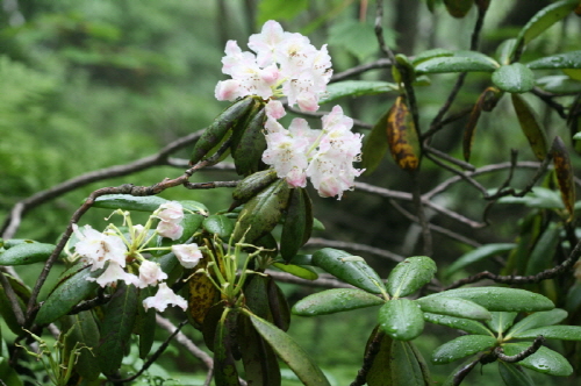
What's the z-distance of the leathery dark green leaf at x=501, y=299 from the camera? Reply in plain English.
Approximately 28.5 inches.
real length of the leathery dark green leaf at x=501, y=299? Reply in plain English.
Looks like 4.7 inches.
